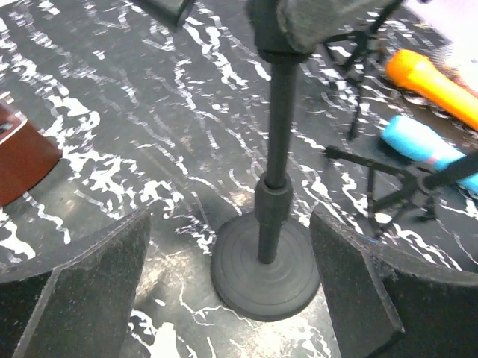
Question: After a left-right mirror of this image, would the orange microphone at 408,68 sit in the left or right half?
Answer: left

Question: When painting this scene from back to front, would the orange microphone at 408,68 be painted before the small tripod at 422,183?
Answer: yes

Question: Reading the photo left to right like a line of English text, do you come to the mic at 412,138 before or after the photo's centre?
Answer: after

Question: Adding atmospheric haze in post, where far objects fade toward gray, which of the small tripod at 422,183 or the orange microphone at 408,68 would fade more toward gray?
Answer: the orange microphone

